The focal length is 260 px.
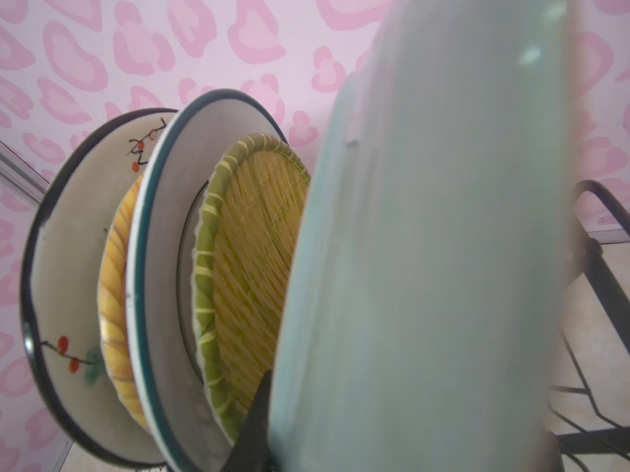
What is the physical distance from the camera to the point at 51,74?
0.321 meters

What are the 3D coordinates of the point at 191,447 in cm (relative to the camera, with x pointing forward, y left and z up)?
(8.4, 4.1, -6.5)

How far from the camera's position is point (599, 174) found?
38.8cm

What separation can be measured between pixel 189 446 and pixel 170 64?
37.2cm

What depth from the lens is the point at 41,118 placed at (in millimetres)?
365

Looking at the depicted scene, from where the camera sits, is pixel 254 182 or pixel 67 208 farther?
pixel 254 182

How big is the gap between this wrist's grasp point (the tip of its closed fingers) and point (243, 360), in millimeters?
27

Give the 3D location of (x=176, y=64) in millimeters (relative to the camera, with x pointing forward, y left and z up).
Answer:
(310, 170, 196)

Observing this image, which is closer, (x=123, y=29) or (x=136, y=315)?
(x=136, y=315)

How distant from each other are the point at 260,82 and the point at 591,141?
1.366 ft

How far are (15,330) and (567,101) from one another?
0.859 m

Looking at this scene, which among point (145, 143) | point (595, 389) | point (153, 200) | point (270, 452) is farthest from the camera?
point (595, 389)

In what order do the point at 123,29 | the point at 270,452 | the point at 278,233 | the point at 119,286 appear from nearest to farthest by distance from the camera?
the point at 270,452 → the point at 119,286 → the point at 278,233 → the point at 123,29

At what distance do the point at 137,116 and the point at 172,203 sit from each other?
0.245ft

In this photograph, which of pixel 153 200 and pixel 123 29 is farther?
pixel 123 29

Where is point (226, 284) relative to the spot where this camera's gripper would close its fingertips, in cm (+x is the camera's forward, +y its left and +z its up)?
(1.3, 2.9, 3.2)

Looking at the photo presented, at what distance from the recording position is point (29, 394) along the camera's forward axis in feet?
1.415

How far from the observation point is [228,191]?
0.113 meters

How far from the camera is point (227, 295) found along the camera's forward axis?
0.349ft

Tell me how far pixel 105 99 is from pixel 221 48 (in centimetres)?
18.9

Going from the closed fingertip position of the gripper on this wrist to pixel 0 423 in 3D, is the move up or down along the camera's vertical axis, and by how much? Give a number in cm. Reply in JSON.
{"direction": "down", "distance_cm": 23.8}

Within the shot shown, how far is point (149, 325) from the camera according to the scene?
75 mm

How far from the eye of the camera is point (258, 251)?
14.6cm

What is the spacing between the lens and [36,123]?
1.217ft

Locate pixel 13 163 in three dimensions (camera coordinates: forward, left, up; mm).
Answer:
(409, 512, 116)

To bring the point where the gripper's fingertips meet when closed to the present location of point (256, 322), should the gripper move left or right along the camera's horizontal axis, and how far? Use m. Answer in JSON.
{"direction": "left", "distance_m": 0.021}

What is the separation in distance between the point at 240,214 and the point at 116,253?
0.054 metres
